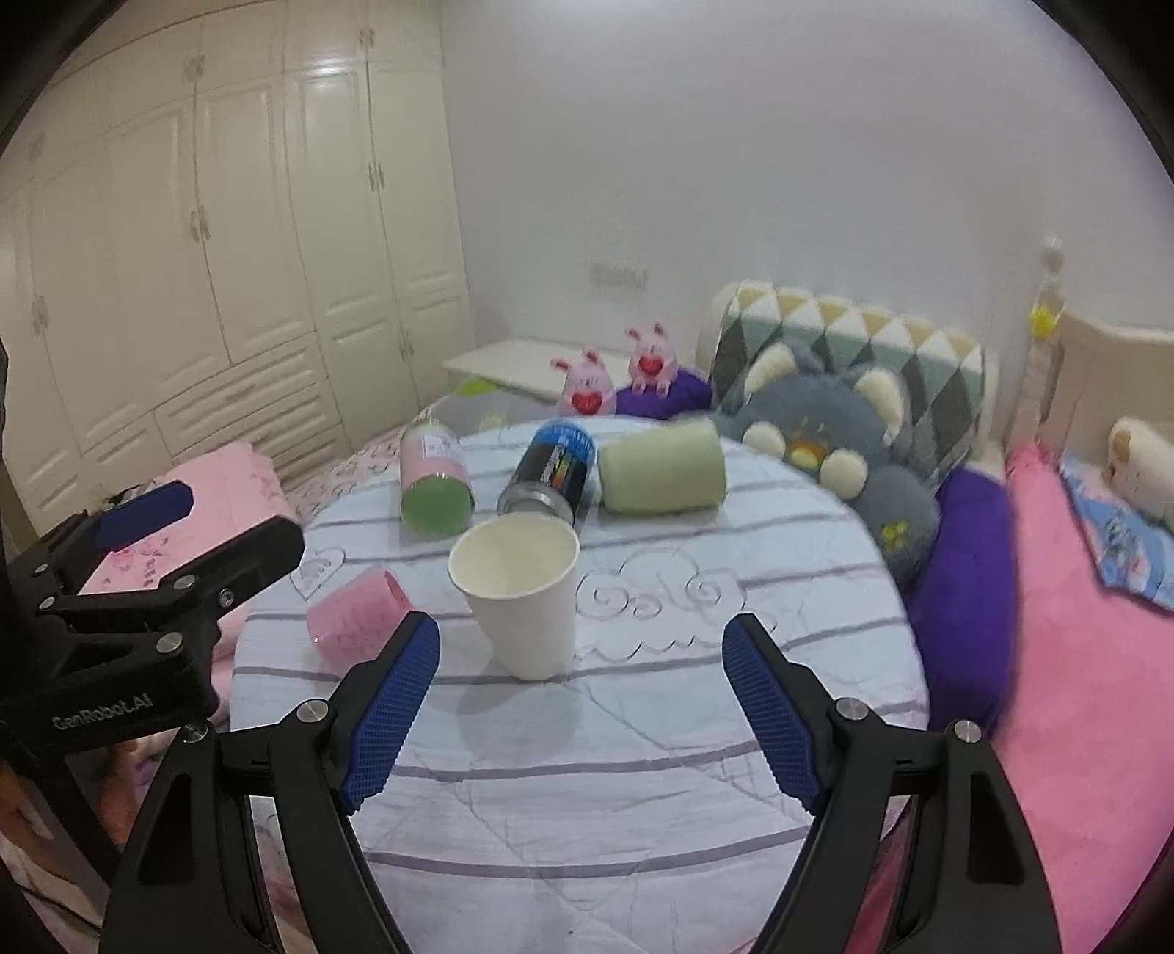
Operator: Length of the white paper cup? In cm, please.
Robot: 9.8 cm
Operator: How wide does the white paper cup measure? In cm, please.
Robot: 5.9 cm
Operator: which of the white paper cup and the striped cloth does the camera see from farther away
Robot: the white paper cup
